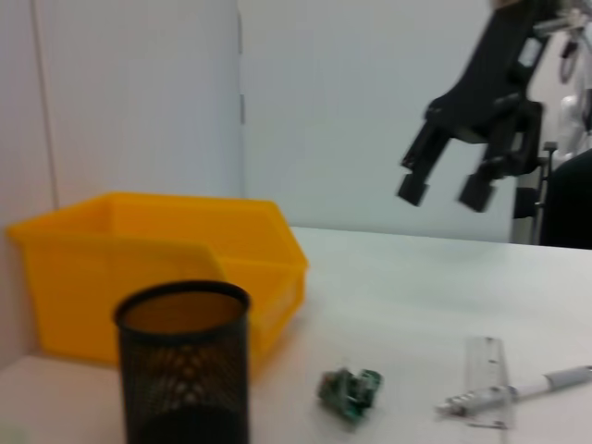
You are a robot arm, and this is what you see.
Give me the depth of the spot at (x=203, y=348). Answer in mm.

315 millimeters

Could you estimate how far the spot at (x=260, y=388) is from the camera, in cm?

44.3 centimeters

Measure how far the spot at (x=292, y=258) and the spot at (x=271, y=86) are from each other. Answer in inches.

15.6 inches

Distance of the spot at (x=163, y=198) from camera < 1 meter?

yep

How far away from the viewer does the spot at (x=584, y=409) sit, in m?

0.409 meters

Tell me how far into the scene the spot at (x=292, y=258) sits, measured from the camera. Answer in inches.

20.9 inches

